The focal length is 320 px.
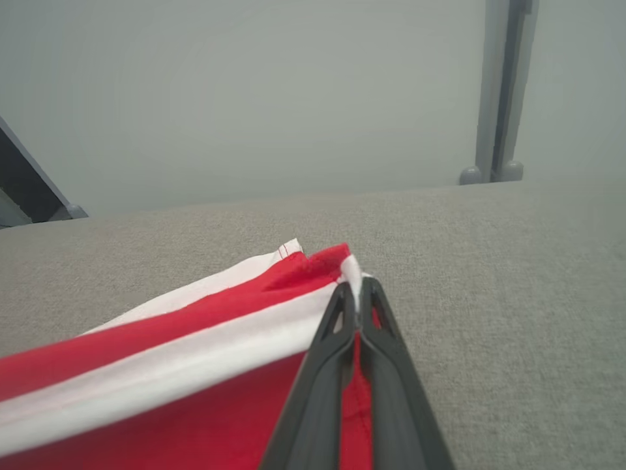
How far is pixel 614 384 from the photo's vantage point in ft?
0.44

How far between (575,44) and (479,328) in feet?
1.64

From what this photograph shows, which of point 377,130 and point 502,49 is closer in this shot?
point 502,49

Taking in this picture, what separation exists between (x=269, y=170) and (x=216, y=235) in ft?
1.21

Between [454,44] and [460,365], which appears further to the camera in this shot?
[454,44]

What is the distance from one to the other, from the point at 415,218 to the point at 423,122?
33.3 centimetres

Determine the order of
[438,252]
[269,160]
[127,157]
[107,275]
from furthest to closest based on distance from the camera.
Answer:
[127,157], [269,160], [107,275], [438,252]

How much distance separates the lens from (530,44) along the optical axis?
44.7cm

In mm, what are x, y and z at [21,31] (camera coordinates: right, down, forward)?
(-492, -344, 610)

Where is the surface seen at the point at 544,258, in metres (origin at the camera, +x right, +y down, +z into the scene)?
(0.163, 0.016, 0.208)

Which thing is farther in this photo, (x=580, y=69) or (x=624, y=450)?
(x=580, y=69)

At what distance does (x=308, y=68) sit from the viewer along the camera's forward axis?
1.780 feet

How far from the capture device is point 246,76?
57.3 centimetres

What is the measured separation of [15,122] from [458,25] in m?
0.86

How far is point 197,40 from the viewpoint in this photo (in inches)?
21.94

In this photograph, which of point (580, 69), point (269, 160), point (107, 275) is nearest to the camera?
point (107, 275)

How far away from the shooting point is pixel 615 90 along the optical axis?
0.45 meters

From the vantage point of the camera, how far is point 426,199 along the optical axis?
30.7 cm

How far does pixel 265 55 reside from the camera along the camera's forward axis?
54.7 cm

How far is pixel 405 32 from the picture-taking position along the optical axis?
48.1 centimetres

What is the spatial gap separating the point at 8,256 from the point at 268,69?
0.43 metres

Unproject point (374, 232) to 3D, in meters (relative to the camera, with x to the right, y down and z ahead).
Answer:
(0.053, -0.002, 0.274)

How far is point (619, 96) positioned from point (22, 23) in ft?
3.21
